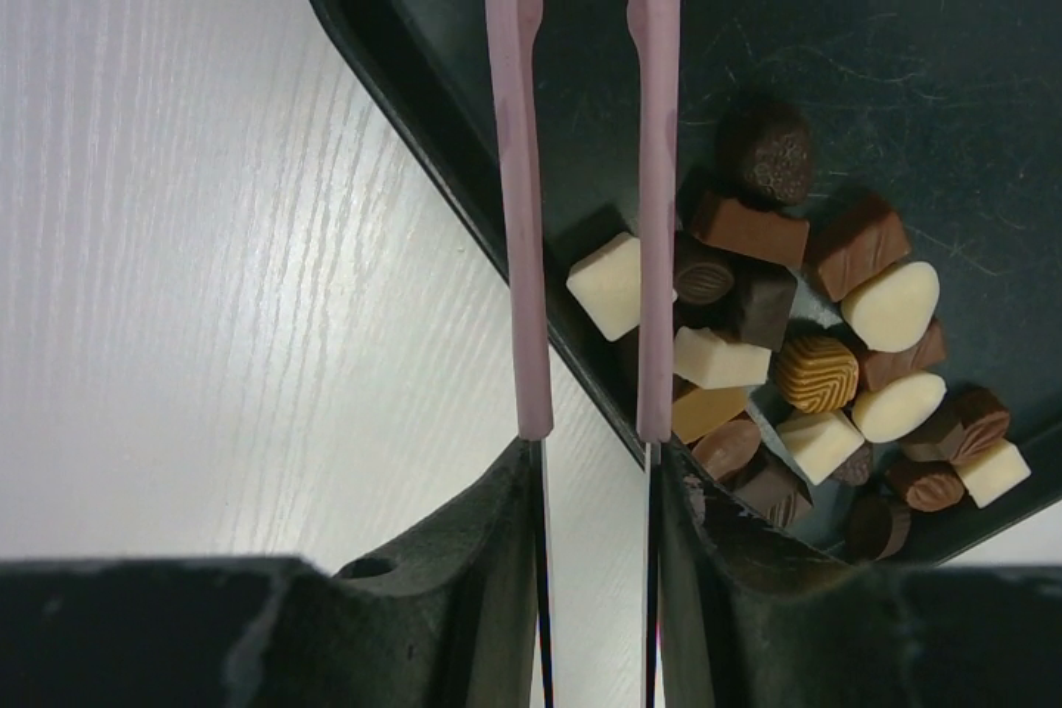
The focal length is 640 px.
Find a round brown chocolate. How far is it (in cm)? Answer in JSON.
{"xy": [875, 534], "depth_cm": 28.9}
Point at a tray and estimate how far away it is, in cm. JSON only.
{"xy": [1011, 114], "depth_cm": 21.9}
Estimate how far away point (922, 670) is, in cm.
3.1
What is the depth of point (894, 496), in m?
0.287
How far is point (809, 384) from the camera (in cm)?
23.7
